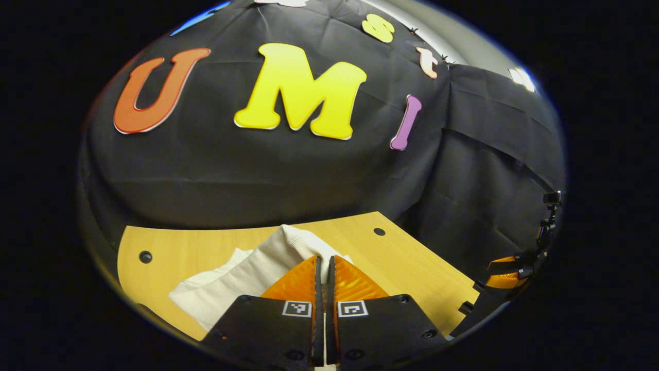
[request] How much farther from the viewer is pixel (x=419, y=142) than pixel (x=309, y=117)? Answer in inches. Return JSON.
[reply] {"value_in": 11.9}
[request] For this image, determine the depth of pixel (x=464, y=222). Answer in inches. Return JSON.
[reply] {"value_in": 27.9}
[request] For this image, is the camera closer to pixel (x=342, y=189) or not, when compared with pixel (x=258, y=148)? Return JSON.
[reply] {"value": false}
